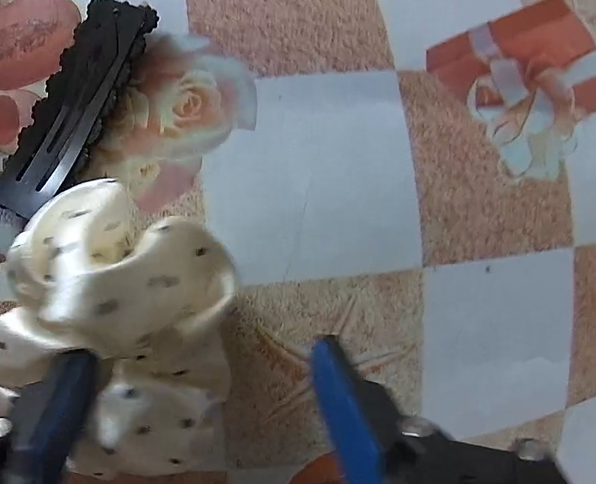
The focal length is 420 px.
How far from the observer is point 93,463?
97mm

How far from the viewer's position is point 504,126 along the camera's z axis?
0.134 metres

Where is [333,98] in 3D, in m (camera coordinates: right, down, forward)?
(0.012, -0.045, 0.129)

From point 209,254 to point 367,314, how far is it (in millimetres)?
54

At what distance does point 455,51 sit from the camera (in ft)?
0.435

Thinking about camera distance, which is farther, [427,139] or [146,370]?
[427,139]

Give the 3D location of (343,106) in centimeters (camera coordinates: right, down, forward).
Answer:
(1.5, -4.2, 12.9)

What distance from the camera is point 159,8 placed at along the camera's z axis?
0.124 m

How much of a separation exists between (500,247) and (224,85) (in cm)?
10.5

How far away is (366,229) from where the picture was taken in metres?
0.129

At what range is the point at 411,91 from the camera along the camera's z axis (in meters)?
0.131

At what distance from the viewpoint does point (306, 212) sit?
128mm

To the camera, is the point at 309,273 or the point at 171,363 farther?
the point at 309,273

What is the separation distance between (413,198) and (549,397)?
3.78 inches

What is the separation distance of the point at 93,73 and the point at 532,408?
0.638ft

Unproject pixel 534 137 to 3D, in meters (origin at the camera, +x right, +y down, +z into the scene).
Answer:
(0.089, -0.036, 0.135)

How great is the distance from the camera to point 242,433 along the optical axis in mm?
126

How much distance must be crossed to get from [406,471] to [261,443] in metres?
0.065

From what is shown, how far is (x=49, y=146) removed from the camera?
0.114 metres

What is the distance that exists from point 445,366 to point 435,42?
0.355 ft

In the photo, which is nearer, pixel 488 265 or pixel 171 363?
pixel 171 363
